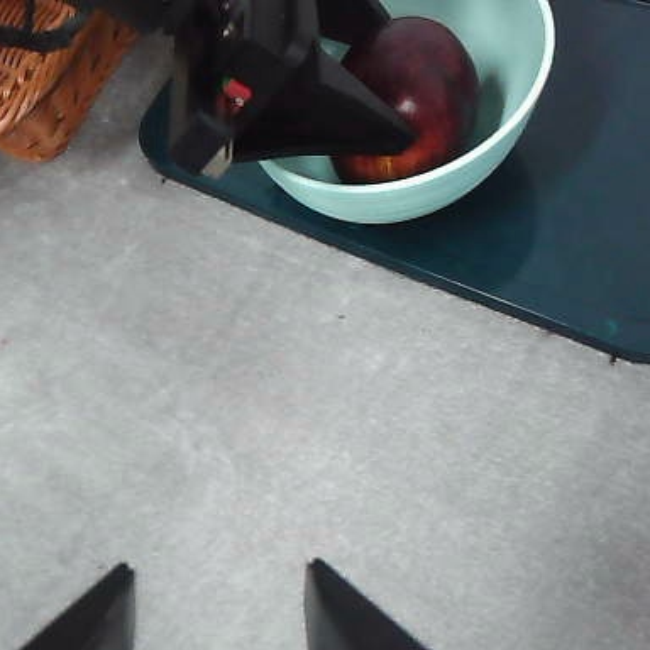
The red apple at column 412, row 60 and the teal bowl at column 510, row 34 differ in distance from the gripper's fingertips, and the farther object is the teal bowl.
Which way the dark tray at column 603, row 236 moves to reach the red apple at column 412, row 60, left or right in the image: left.
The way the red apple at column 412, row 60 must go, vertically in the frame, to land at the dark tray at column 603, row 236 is down.
